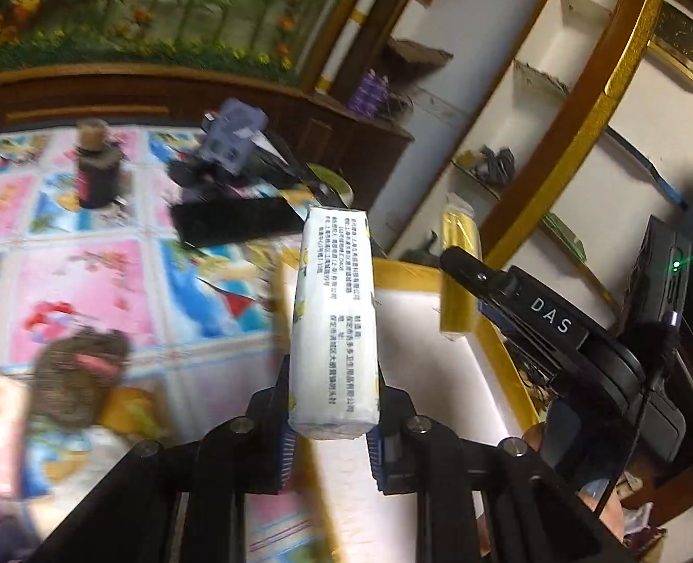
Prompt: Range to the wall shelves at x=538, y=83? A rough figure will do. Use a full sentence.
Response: In this image, the depth of the wall shelves at x=538, y=83 is roughly 921 mm.

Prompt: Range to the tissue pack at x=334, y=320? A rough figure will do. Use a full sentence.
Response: In this image, the depth of the tissue pack at x=334, y=320 is roughly 87 mm.

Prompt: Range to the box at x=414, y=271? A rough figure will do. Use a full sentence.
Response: In this image, the depth of the box at x=414, y=271 is roughly 353 mm.

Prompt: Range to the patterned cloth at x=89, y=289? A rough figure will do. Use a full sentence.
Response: In this image, the depth of the patterned cloth at x=89, y=289 is roughly 199 mm.

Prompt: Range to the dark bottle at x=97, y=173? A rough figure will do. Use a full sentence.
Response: In this image, the depth of the dark bottle at x=97, y=173 is roughly 231 mm.

